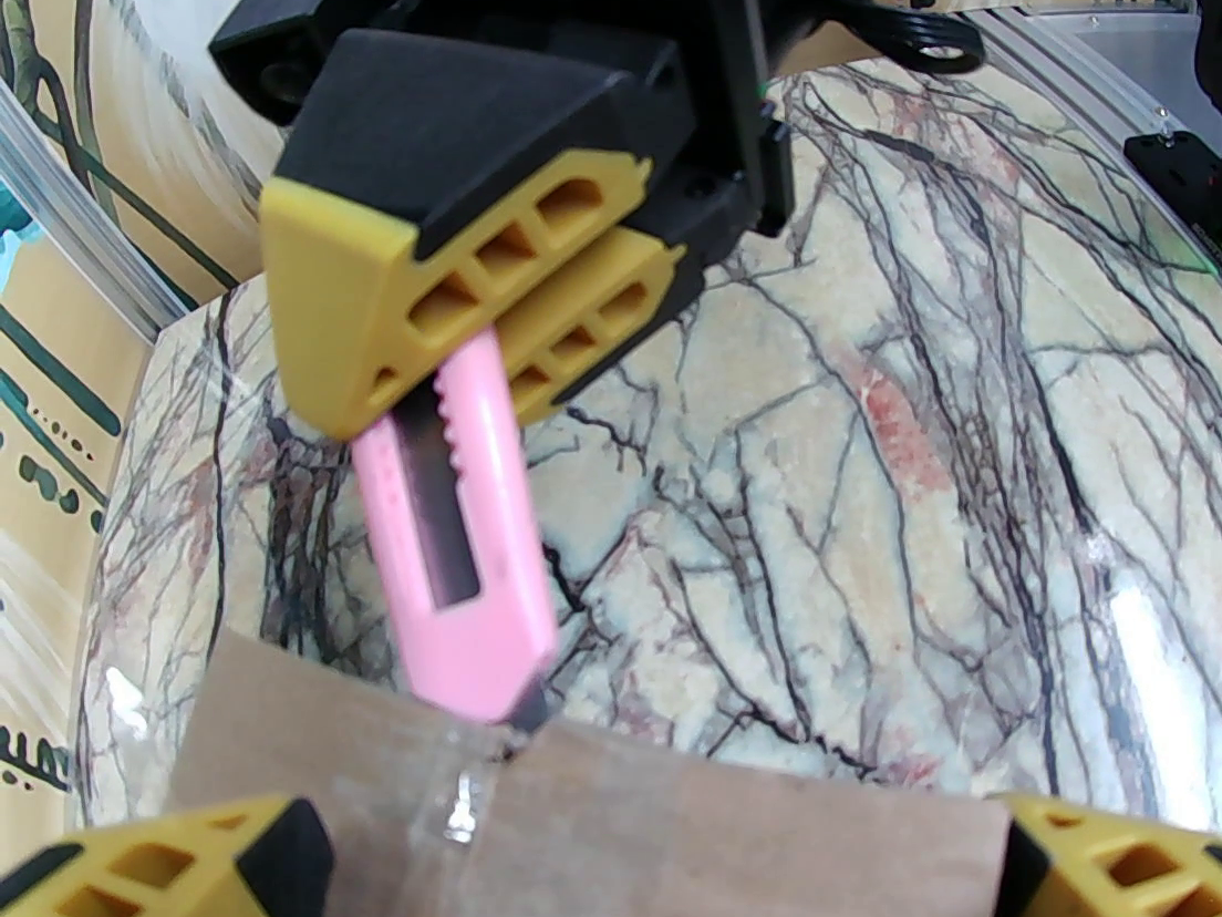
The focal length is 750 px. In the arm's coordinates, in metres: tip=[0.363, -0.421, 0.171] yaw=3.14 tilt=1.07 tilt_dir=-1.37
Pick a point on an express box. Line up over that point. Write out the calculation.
Express box: at (720, 914)
Spot straight below the gripper: (605, 824)
Error right in the image ~ 0.016 m
Error up in the image ~ -0.013 m
Image right, in the arm's axes = (cos(yaw), sin(yaw)) = (cos(3.14), sin(3.14)) = (-1.000, 0.002)
Image up, in the arm's axes = (-sin(yaw), cos(yaw)) = (-0.002, -1.000)
Move = error right * image right + error up * image up = 0.016 * (-1.000, 0.002) + (-0.013) * (-0.002, -1.000) = (-0.016, 0.013) m
Goal = tip + move = (0.363, -0.421) + (-0.016, 0.013) = (0.347, -0.408) m
Length of the move = sqrt((-0.016)**2 + 0.013**2) = 0.021 m
Already lined up (within 0.02 m)? 0.021 >= 0.02, so no
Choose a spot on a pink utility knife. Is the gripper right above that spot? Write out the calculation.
Pink utility knife: at (509, 559)
Spot straight below the gripper: (605, 824)
Error right in the image ~ -0.009 m
Error up in the image ~ 0.035 m
Image right, in the arm's axes = (cos(yaw), sin(yaw)) = (cos(3.14), sin(3.14)) = (-1.000, 0.002)
Image up, in the arm's axes = (-sin(yaw), cos(yaw)) = (-0.002, -1.000)
Move = error right * image right + error up * image up = -0.009 * (-1.000, 0.002) + 0.035 * (-0.002, -1.000) = (0.009, -0.035) m
Goal = tip + move = (0.363, -0.421) + (0.009, -0.035) = (0.372, -0.456) m
Length of the move = sqrt(0.009**2 + (-0.035)**2) = 0.036 m
Lined up (within 0.02 m)? 0.036 >= 0.02, so no
